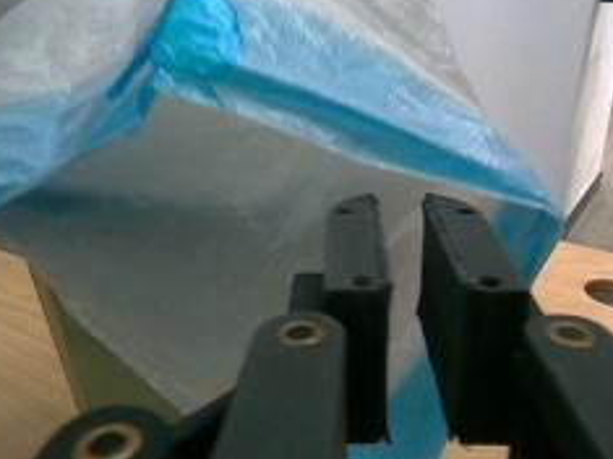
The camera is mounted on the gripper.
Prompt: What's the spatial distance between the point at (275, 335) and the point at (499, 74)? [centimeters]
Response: about 191.3 centimeters

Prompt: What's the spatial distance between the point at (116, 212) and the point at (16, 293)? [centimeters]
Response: about 39.8 centimeters

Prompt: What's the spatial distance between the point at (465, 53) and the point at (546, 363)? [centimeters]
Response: about 192.9 centimeters

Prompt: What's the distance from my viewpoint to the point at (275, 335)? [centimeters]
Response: about 6.5 centimeters

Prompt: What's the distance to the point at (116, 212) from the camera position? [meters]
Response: about 0.158 meters

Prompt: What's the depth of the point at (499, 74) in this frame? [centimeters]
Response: about 179.3 centimeters

